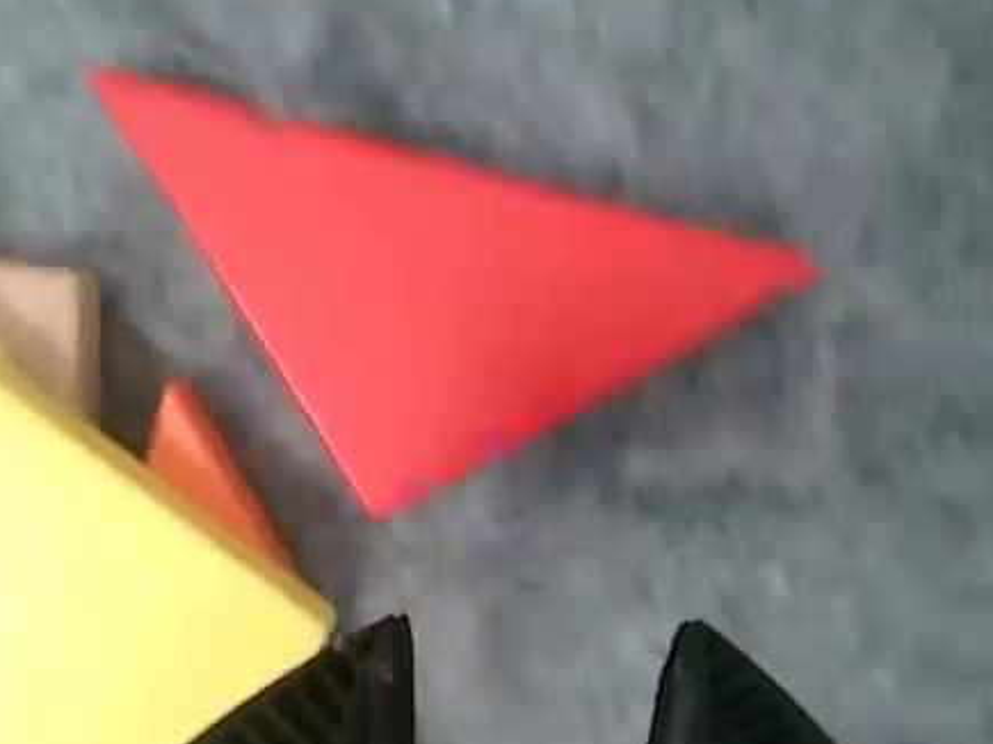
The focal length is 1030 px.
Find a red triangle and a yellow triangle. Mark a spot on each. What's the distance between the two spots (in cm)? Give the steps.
Red triangle: pixel (443, 281), depth ≈ 13.7 cm
Yellow triangle: pixel (78, 599), depth ≈ 14.5 cm
Offset in the image plane ≈ 6.7 cm
Depth offset = 14.5 - 13.7 = 0.8 cm
Distance = √(offset in the image plane² + depth offset²) = √(6.7² + 0.8²) = 6.7 cm
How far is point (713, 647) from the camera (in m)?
0.118
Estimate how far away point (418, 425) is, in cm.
14.1
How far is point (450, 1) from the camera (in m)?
0.134
